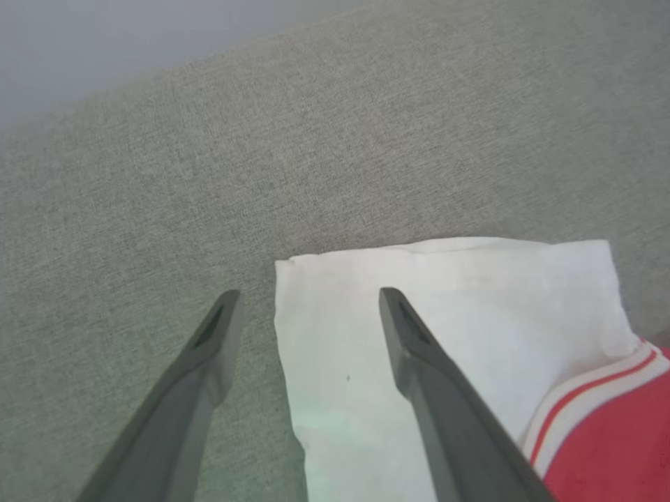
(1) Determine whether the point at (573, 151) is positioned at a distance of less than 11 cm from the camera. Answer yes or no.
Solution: no
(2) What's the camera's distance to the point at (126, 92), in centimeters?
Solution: 16.0 cm
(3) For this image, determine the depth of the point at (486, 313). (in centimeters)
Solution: 15.1 cm
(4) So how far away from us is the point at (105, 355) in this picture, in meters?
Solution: 0.133 m
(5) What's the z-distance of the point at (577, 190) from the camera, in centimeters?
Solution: 16.8 cm
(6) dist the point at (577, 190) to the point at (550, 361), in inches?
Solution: 3.3 in
